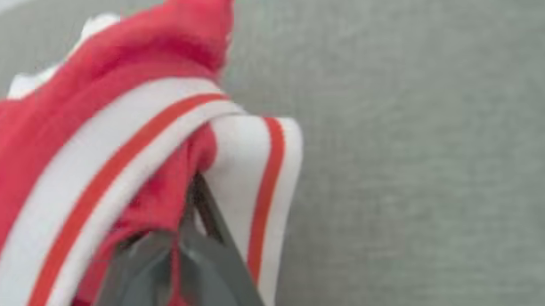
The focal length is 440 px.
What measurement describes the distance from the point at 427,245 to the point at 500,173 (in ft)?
0.124

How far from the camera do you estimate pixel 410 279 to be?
169 millimetres

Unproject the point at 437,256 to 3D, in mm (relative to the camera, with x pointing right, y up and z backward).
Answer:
(55, -35, -171)

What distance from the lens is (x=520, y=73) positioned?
0.634ft

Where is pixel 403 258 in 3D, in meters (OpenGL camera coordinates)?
(0.045, -0.037, -0.172)

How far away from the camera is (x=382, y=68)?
8.06 inches

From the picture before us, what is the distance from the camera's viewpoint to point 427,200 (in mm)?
179

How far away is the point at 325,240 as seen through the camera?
179mm

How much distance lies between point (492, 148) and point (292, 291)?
91mm

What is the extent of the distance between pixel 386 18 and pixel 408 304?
0.409 feet

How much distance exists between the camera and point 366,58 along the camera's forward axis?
20.8cm

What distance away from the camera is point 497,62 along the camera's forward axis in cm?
19.7

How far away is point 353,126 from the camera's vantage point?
0.641 feet

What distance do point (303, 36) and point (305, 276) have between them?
0.369ft

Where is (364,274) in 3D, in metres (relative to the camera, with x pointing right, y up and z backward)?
(0.031, -0.043, -0.172)

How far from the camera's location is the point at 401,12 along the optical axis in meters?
0.215
